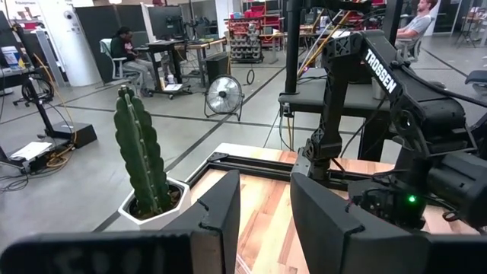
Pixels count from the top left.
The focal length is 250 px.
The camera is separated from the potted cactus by 19.1 inches.
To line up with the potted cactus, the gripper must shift left.
